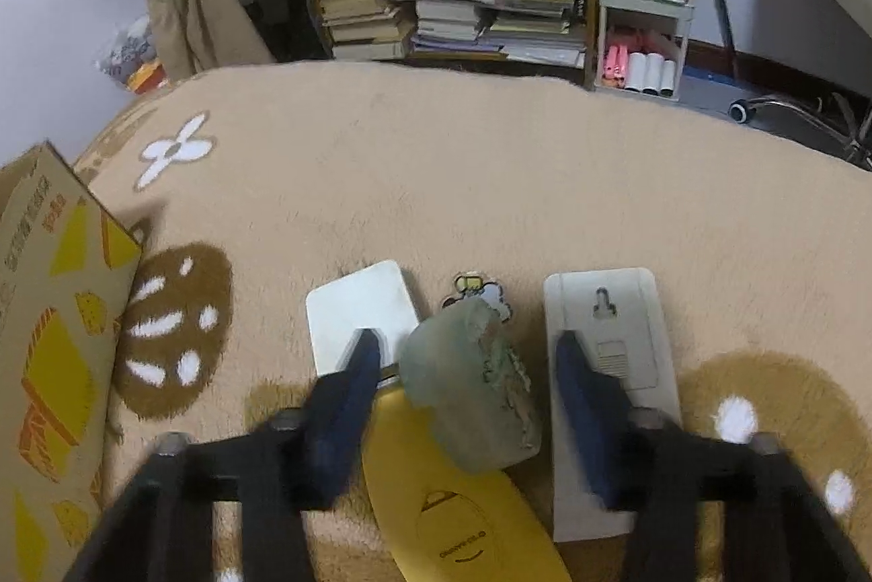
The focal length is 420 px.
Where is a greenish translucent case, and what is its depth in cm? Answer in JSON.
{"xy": [468, 391], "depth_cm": 11.4}
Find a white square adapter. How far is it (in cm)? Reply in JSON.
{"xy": [361, 317], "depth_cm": 16.1}
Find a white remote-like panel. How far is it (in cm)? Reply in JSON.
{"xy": [648, 369], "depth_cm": 13.9}
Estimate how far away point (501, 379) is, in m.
0.115
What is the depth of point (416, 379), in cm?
12.0
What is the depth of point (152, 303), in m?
0.196
